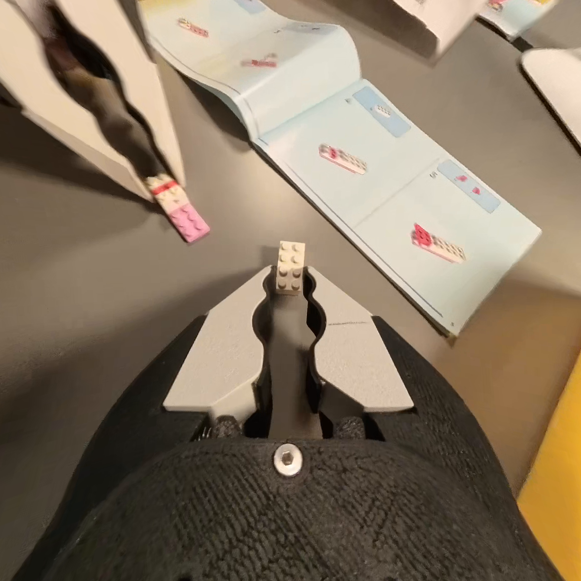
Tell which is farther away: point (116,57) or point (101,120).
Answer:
Point (101,120)
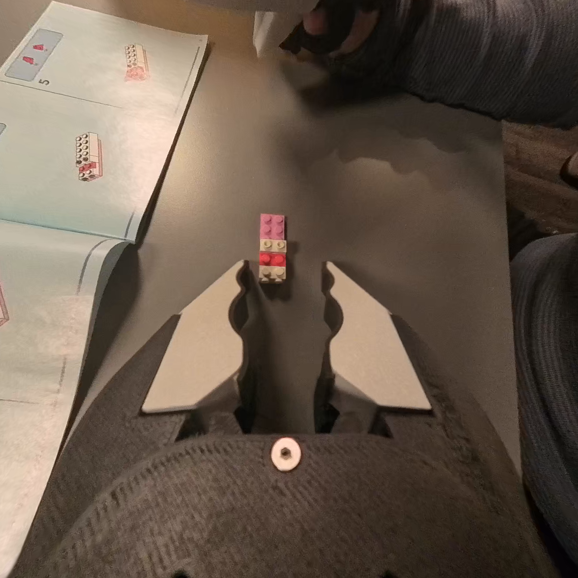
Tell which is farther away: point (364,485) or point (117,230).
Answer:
Point (117,230)
